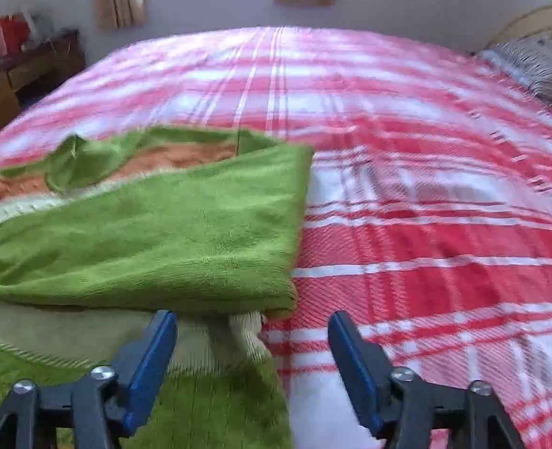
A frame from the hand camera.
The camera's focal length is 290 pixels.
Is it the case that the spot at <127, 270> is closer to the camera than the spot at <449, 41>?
yes
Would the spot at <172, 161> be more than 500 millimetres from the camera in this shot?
no
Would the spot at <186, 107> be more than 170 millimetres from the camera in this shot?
yes
